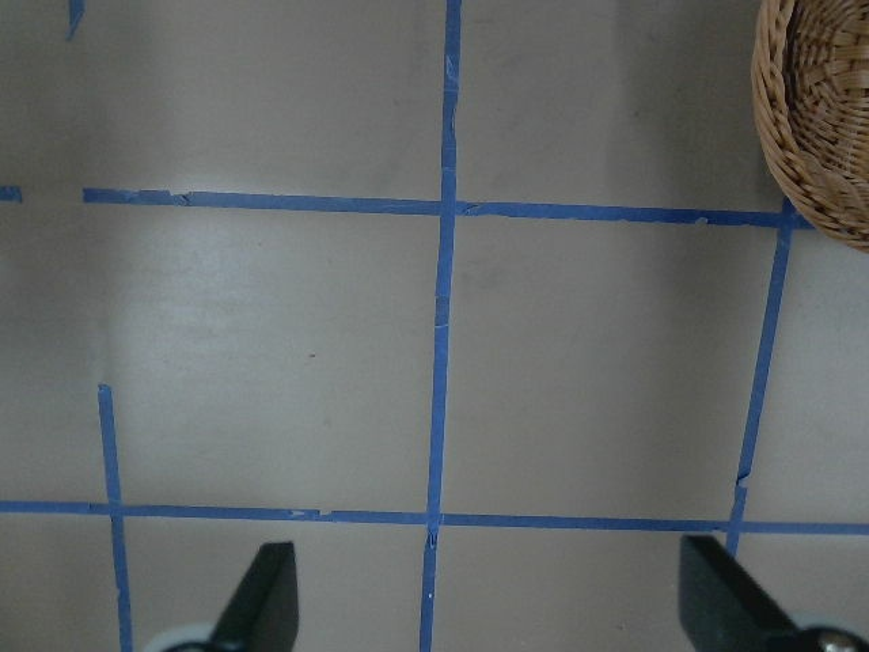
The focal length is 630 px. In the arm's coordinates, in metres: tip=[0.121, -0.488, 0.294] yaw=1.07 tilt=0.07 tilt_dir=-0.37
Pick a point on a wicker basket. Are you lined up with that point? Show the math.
Wicker basket: pixel (809, 68)
Going straight down, the gripper lands at: (450, 334)
Offset right in the picture ≈ 0.231 m
Offset up in the picture ≈ 0.172 m
Picture right, in the arm's axes = (cos(yaw), sin(yaw)) = (cos(1.07), sin(1.07)) = (0.480, 0.877)
Picture up, in the arm's axes = (-sin(yaw), cos(yaw)) = (-0.877, 0.480)
Move = offset right × picture right + offset up × picture up = 0.231 × (0.480, 0.877) + 0.172 × (-0.877, 0.480) = (-0.040, 0.285) m
Target = tip + move = (0.121, -0.488) + (-0.040, 0.285) = (0.081, -0.203) m
Length of the move = √((-0.040)² + 0.285²) = 0.288 m
Lined up (within 0.02 m)? 0.288 ≥ 0.02, so no
